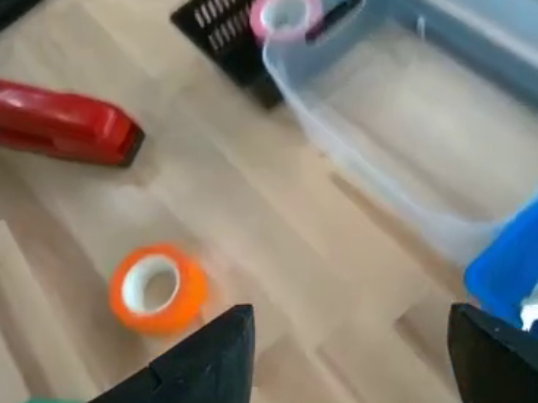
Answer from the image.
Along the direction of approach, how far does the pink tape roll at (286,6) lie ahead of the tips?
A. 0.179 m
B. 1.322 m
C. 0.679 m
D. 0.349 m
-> D
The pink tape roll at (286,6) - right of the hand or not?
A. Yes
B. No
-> B
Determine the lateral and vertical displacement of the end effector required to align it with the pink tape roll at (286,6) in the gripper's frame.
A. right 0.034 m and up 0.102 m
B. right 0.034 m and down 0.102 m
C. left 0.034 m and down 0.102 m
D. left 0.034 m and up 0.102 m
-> D
